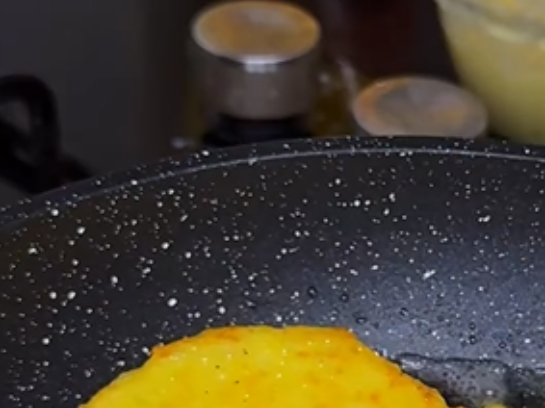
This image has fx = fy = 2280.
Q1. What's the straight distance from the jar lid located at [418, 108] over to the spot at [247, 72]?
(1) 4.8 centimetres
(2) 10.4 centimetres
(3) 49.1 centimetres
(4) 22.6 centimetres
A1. 1

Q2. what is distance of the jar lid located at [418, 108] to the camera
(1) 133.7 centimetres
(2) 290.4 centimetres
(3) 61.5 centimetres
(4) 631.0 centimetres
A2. 3

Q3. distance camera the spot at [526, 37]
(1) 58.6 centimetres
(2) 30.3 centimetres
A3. 1

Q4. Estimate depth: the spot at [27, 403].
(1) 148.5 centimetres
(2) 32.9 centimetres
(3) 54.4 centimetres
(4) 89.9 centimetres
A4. 3

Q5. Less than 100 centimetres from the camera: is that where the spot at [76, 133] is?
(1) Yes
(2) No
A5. 1

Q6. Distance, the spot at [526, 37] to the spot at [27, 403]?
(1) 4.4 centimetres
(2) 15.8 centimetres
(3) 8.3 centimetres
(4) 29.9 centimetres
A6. 2

